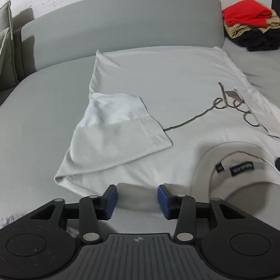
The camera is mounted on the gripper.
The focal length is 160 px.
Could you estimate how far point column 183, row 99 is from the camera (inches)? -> ~10.8 inches
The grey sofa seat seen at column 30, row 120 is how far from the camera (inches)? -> ~11.7 inches
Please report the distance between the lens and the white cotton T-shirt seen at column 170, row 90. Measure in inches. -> ~11.8 inches
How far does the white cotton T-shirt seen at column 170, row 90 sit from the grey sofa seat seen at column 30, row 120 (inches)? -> ~12.2 inches
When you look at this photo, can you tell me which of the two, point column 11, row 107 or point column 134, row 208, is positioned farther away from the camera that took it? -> point column 11, row 107
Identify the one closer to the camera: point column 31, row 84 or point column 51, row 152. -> point column 51, row 152
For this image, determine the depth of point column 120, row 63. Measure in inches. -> ~16.2 inches
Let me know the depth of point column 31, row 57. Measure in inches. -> ~20.3 inches
